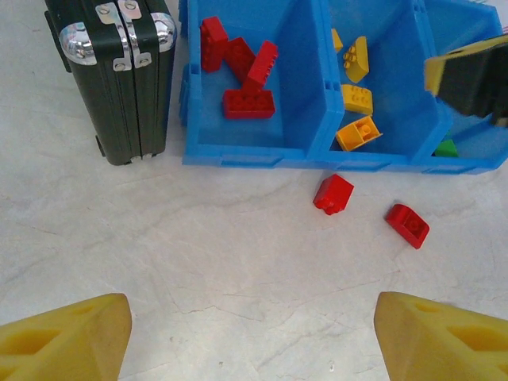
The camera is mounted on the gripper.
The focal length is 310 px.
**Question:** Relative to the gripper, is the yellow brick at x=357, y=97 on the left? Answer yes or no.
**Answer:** no

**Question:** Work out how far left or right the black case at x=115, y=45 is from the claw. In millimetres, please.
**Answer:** 75 mm to the left

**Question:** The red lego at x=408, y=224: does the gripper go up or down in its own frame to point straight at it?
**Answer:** down

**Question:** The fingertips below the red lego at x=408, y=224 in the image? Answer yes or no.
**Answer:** yes

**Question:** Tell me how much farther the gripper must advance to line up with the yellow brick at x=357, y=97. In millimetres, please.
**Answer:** 407 mm

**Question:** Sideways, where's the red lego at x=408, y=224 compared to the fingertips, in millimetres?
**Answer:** 221 mm to the right

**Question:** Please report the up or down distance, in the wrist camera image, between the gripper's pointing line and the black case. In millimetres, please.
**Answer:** 70 mm up

